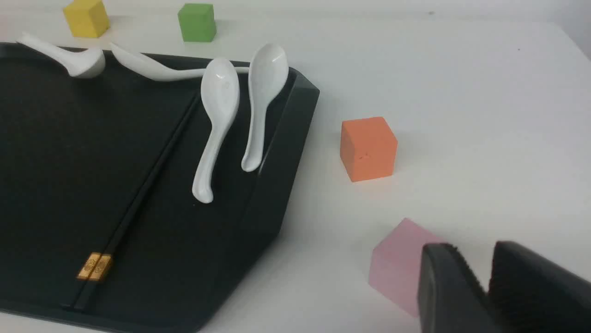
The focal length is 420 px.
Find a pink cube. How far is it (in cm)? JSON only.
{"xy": [396, 268], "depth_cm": 23.4}
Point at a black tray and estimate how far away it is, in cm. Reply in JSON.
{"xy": [55, 153], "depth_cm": 35.2}
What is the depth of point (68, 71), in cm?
45.1
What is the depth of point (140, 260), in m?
0.273
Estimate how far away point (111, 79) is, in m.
0.438
